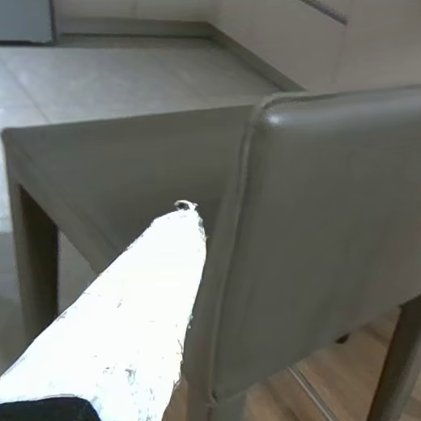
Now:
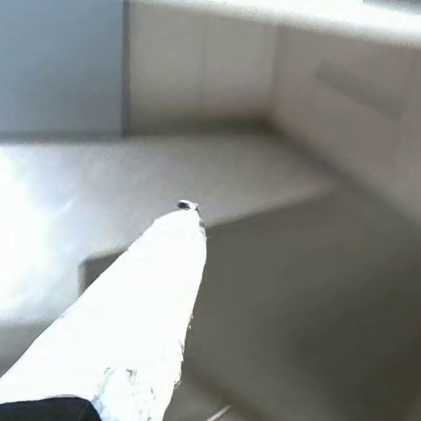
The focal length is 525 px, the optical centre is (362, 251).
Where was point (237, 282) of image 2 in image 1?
[159, 179]
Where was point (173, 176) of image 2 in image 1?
[110, 81]
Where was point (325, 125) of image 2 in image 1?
[270, 32]
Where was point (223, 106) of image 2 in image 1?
[161, 9]
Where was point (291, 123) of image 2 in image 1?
[234, 29]
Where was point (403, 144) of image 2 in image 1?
[349, 52]
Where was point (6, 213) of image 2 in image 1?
out of view
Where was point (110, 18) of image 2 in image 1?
out of view
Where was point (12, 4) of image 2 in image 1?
out of view
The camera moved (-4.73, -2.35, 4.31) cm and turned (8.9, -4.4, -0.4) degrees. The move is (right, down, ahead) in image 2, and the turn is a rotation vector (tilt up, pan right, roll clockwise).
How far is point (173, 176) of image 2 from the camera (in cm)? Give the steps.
In image 1: (110, 81)
Lens distortion: small
Without the rotation = (110, 81) rotated by (-8.9, 4.4, 0.4) degrees = (167, 170)
Shift in x = 167 - 173 = -6 px, too small to triangulate
Depth by eye: about 204.7 cm
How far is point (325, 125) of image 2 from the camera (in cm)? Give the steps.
In image 1: (270, 32)
Lens distortion: small
Without the rotation = (270, 32) rotated by (-8.9, 4.4, 0.4) degrees = (316, 124)
Shift in x = 316 - 325 = -9 px, too small to triangulate
Depth by eye: about 233.3 cm
